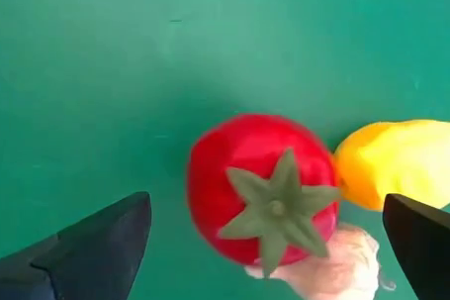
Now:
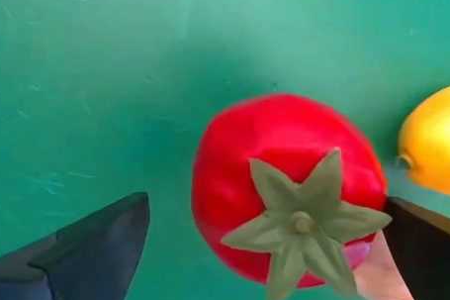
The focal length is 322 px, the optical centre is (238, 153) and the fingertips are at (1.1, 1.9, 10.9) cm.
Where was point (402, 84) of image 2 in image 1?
[339, 118]
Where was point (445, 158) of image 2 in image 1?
[362, 175]
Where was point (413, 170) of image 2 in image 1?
[340, 186]
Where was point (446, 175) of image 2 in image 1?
[362, 189]
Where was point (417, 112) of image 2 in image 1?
[347, 141]
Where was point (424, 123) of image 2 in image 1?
[351, 149]
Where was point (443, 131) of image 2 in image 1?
[362, 155]
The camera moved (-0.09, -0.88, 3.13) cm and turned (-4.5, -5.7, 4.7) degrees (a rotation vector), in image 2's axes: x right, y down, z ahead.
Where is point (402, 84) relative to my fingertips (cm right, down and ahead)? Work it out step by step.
Match in image 1: (339, 118)
Lens distortion: small
Corrected for the turn = (339, 118) rotated by (4.5, 5.7, -4.7) degrees = (373, 80)
Disparity in x = 373 - 402 = -29 px
Pixels from centre = 373 - 238 = 135 px
Depth = (focal length × move right - pixels from centre × move ahead) / disparity = (322 × (-0.09) - 135 × 3.13) / (-29) = (-28.98 - 422.55) / (-29) = -451.53 / (-29) = 15.6 cm
Right of the camera = (x - centre x) × depth / focal length = (402 - 238) × 15.6 / 322 = 7.9 cm
Down from the camera = (y - centre y) × depth / focal length = (84 - 153) × 15.6 / 322 = -3.3 cm
From the fingertips = (right, down, depth) - fingertips = (7.9, -3.3, 15.6) - (1.1, 1.9, 10.9) = (6.8, -5.2, 4.7) cm
Between the fingers? no
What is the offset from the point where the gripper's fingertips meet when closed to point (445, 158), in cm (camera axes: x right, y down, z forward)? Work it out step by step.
Match in image 1: (362, 175)
Lens distortion: small
Corrected for the turn = (362, 175) rotated by (4.5, 5.7, -4.7) degrees = (401, 138)
Disparity in x = 401 - 445 = -44 px
Pixels from centre = 401 - 238 = 163 px
Depth = (focal length × move right - pixels from centre × move ahead) / disparity = (322 × (-0.09) - 163 × 3.13) / (-44) = (-28.98 - 510.19) / (-44) = -539.17 / (-44) = 12.3 cm
Right of the camera = (x - centre x) × depth / focal length = (445 - 238) × 12.3 / 322 = 7.9 cm
Down from the camera = (y - centre y) × depth / focal length = (158 - 153) × 12.3 / 322 = 0.2 cm
From the fingertips = (right, down, depth) - fingertips = (7.9, 0.2, 12.3) - (1.1, 1.9, 10.9) = (6.8, -1.7, 1.4) cm
Between the fingers? no
